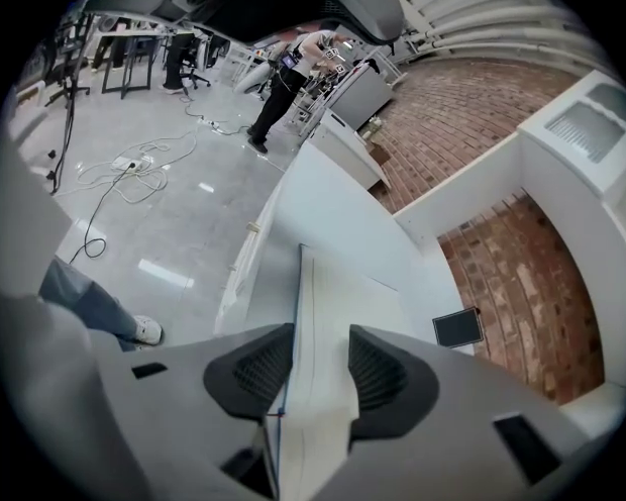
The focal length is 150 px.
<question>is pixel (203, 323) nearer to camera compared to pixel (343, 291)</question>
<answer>no</answer>
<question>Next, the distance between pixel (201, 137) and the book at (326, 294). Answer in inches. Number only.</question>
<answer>68.5</answer>
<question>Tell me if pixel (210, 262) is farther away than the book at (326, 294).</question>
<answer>yes</answer>
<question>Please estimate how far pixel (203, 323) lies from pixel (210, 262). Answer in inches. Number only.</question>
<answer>12.5</answer>
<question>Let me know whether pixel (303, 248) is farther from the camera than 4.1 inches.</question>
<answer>yes</answer>
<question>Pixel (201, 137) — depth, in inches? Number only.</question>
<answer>40.7</answer>
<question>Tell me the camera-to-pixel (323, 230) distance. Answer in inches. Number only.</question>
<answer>8.1</answer>
